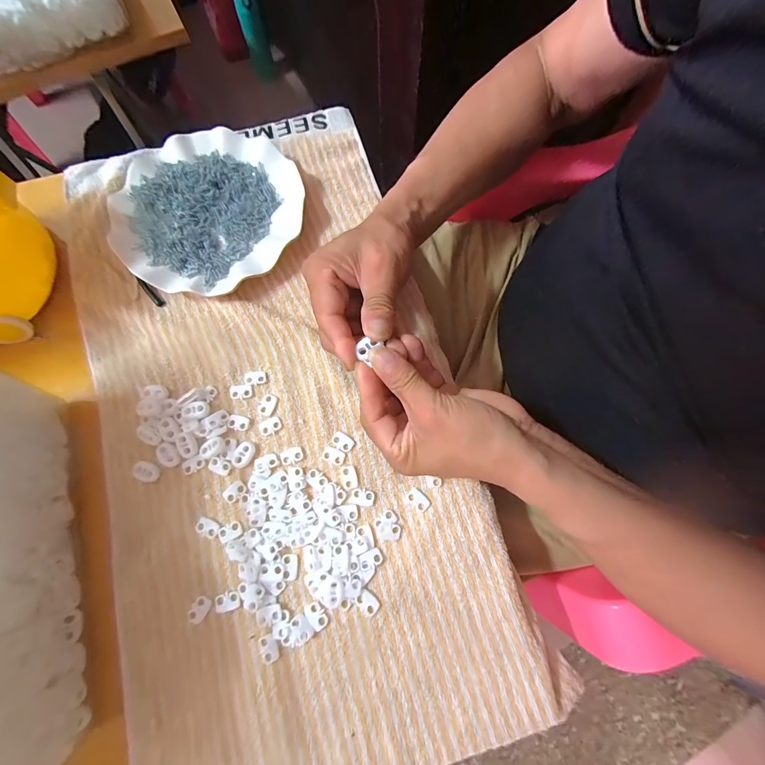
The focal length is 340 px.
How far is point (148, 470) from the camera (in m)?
0.280
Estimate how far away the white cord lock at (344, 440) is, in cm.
28.9
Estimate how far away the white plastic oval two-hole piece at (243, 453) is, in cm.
28.7
